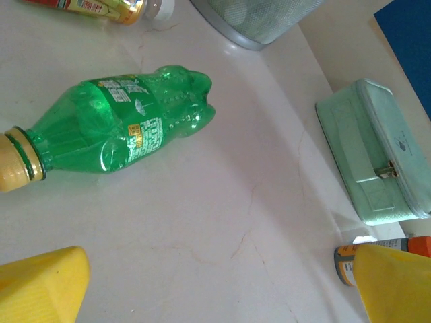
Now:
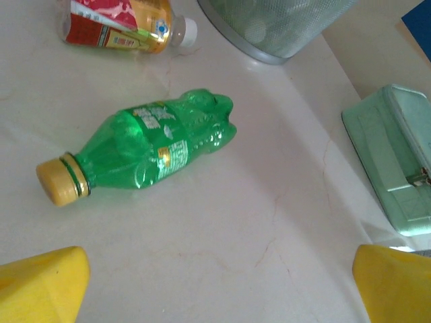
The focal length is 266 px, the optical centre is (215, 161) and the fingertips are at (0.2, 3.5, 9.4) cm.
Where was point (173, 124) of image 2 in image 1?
[146, 99]
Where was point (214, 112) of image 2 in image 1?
[191, 90]
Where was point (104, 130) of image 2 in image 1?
[63, 102]
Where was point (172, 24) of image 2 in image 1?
out of view
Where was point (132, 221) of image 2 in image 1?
[96, 210]
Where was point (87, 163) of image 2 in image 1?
[42, 140]
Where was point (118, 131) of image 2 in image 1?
[80, 104]
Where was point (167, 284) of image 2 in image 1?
[137, 281]
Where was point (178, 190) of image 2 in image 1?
[150, 177]
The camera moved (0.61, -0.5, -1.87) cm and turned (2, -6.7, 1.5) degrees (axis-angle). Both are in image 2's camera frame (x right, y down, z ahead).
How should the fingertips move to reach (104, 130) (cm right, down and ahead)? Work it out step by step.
Same point in image 1: (63, 102)
Lens distortion: small
With the camera's turn undone = (63, 102) rotated by (-2, 6.7, -1.5) degrees = (101, 118)
Shift in y = 118 − 130 = -12 px
Pixels from centre = 118 − 161 = -43 px
Depth = (focal length × move down − pixels from centre × move ahead) ÷ shift = (266 × (-0.5) − (-43) × (-1.87)) ÷ (-12) = (-133 − 80.41) ÷ (-12) = -213.41 ÷ (-12) = 17.8 cm
Right of the camera = (x − centre x) × depth ÷ focal length = (104 − 215) × 17.8 ÷ 266 = -7.4 cm
Down from the camera = (y − centre y) × depth ÷ focal length = (130 − 161) × 17.8 ÷ 266 = -2.1 cm
From the fingertips = (right, down, depth) − fingertips = (-7.4, -2.1, 17.8) − (0.2, 3.5, 9.4) = (-7.6, -5.6, 8.4) cm
Is that point where the fingertips would close? no
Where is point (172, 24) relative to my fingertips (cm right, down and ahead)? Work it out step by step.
Same point in image 1: out of view, so can't triangulate
Depth by eye ≈ 26.5 cm
Right of the camera ≈ -4.3 cm
Down from the camera ≈ -13.8 cm
From the fingertips = (right, down, depth) − fingertips = (-4.3, -13.8, 26.5) − (0.2, 3.5, 9.4) = (-4.5, -17.3, 17.1) cm
Is that point where the fingertips would close? no
